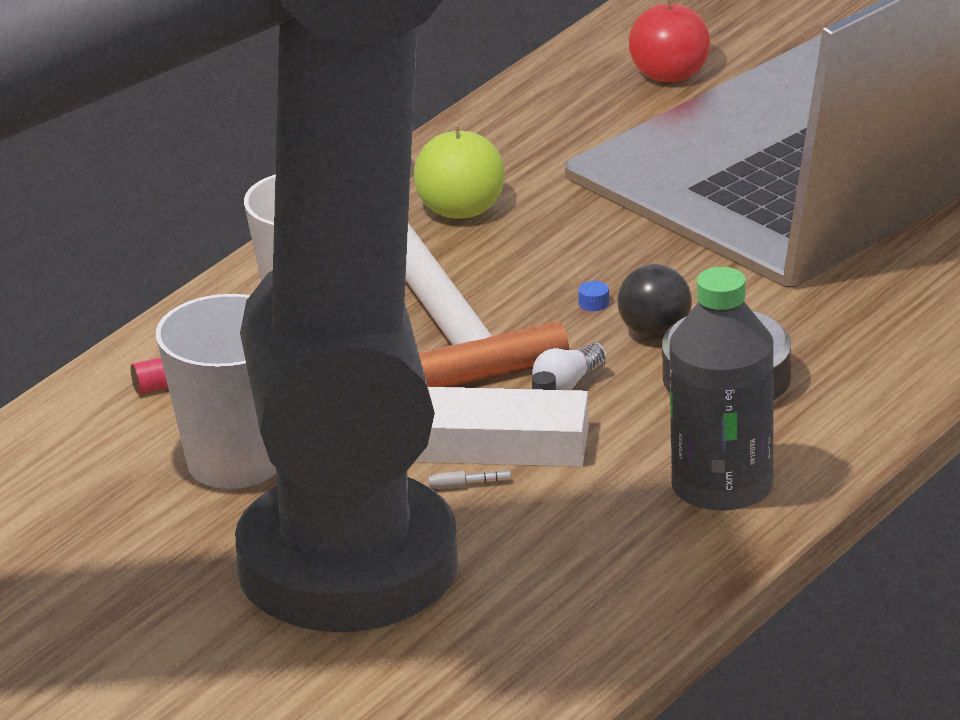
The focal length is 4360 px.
the cap seen at (593, 296) distance from viewpoint - 2.96 m.
the bottle seen at (721, 398) distance from viewpoint - 2.71 m.
the cup seen at (213, 392) distance from viewpoint - 2.75 m.
the point at (594, 0) distance from viewpoint - 4.78 m.
the bulb seen at (570, 364) distance from viewpoint - 2.86 m.
